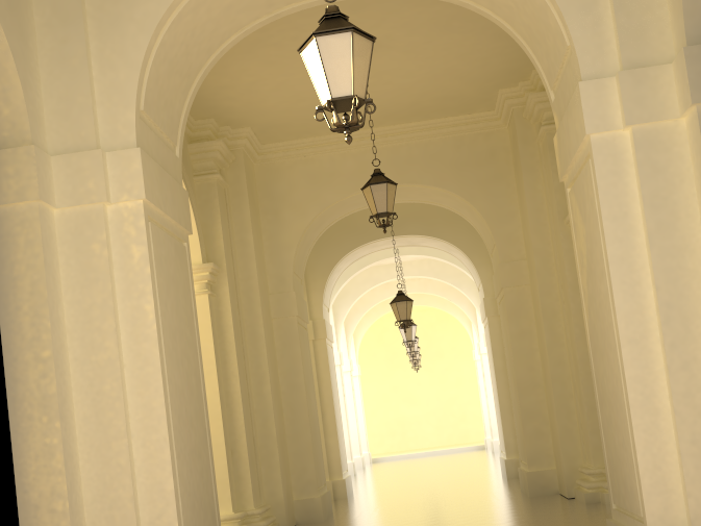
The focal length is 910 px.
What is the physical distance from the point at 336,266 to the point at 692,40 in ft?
46.6

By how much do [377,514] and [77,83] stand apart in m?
10.0

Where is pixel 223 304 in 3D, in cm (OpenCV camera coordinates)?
(-197, 66, 1418)

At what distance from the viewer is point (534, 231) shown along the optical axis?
14.7 m

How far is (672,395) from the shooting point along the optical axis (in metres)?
6.78

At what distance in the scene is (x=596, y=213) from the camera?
7.35 meters

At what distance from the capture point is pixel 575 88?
25.0ft

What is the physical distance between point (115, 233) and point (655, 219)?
14.0 ft

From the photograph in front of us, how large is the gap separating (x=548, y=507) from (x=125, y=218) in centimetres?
836

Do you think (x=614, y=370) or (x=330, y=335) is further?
(x=330, y=335)

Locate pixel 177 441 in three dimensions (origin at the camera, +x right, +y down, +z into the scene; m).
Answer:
(-1.42, 1.46, 7.39)

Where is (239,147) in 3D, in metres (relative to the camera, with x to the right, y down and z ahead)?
(-1.84, -1.88, 15.36)

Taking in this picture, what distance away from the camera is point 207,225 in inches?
567

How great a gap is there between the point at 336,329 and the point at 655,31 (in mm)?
22664

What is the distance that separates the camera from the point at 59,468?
22.3ft

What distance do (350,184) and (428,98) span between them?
215 cm

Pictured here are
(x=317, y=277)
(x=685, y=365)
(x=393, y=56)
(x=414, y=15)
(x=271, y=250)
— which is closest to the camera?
(x=685, y=365)

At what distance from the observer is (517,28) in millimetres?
8656

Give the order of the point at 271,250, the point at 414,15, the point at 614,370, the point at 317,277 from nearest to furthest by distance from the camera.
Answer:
the point at 614,370 < the point at 414,15 < the point at 271,250 < the point at 317,277

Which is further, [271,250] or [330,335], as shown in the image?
[330,335]

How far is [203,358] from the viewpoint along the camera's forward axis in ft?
45.0

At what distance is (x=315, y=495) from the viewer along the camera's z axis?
15.3 meters
